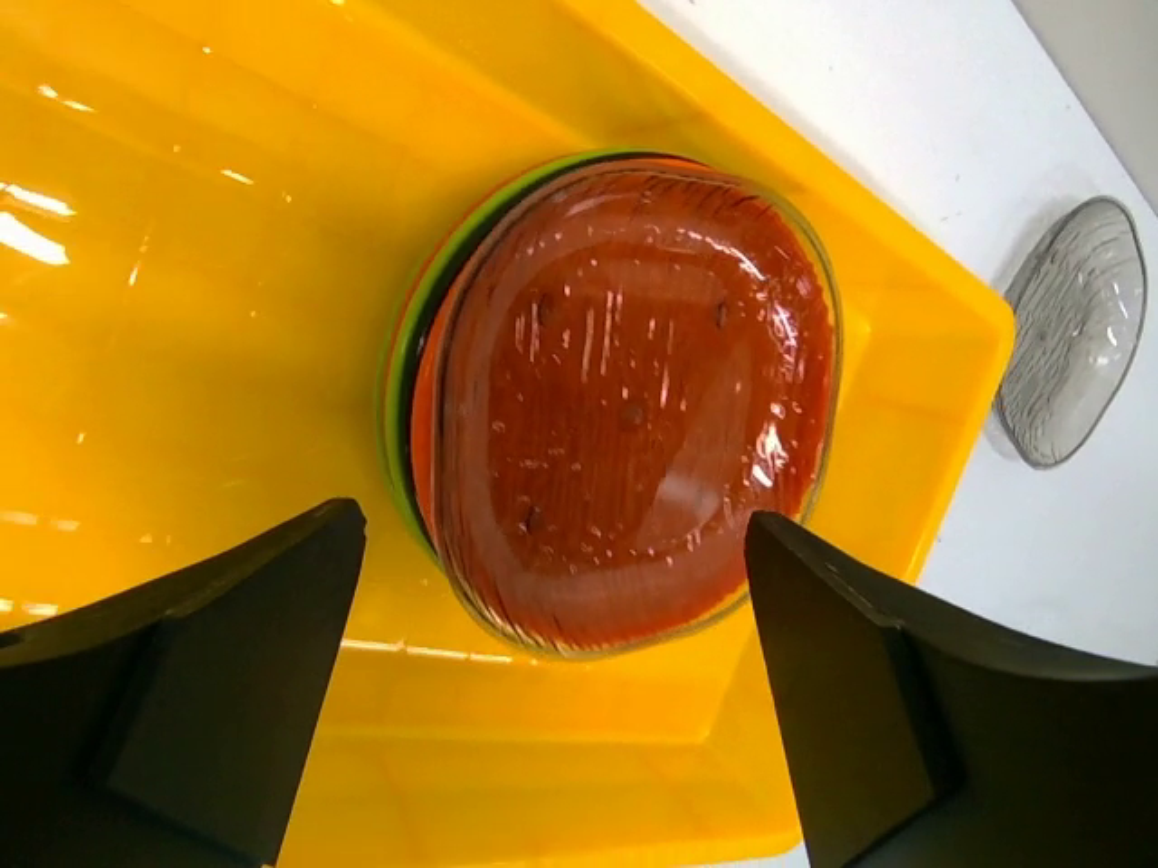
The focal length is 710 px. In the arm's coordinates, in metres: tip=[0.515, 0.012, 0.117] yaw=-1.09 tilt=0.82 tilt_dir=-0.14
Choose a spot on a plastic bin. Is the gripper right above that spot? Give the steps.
Plastic bin: pixel (236, 176)
Where the gripper would land: (458, 464)
Gap right in the picture ~ -0.043 m
Gap up in the picture ~ 0.075 m
Picture right, in the arm's axes = (cos(yaw), sin(yaw)) = (cos(-1.09), sin(-1.09)) = (0.462, -0.887)
Picture up, in the arm's axes = (-sin(yaw), cos(yaw)) = (0.887, 0.462)
Move = gap right * picture right + gap up * picture up = -0.043 * (0.462, -0.887) + 0.075 * (0.887, 0.462) = (0.047, 0.073) m
Goal = tip + move = (0.515, 0.012) + (0.047, 0.073) = (0.562, 0.085) m
Distance to move = sqrt(0.047**2 + 0.073**2) = 0.087 m
Lined up (within 0.02 m)? 0.087 >= 0.02, so no
